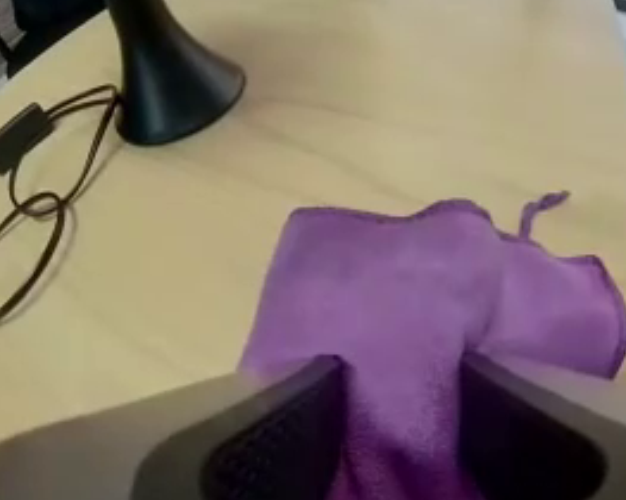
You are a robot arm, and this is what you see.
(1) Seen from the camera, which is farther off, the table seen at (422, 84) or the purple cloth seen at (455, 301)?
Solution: the table
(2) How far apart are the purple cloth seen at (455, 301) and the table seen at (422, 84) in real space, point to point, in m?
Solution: 0.158m
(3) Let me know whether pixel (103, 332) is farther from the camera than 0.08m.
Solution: yes
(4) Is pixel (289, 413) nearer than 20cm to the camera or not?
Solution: yes
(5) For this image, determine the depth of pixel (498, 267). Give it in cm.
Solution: 11.1cm
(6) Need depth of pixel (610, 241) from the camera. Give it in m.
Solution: 0.130m
